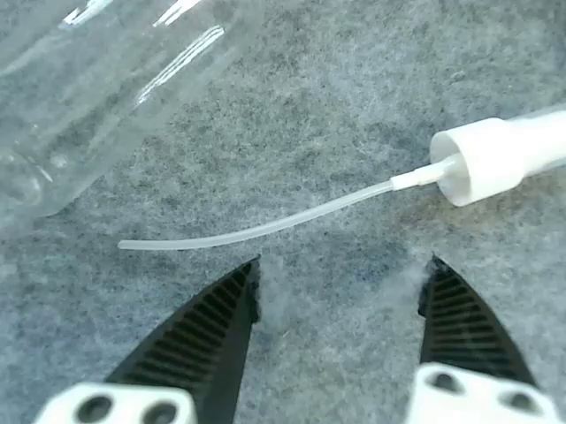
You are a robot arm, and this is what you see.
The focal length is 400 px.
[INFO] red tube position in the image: not in this picture
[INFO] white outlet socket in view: no
[INFO] pixel of the tube: (264, 229)
[INFO] the point at (118, 69) z distance from camera: 137 millimeters
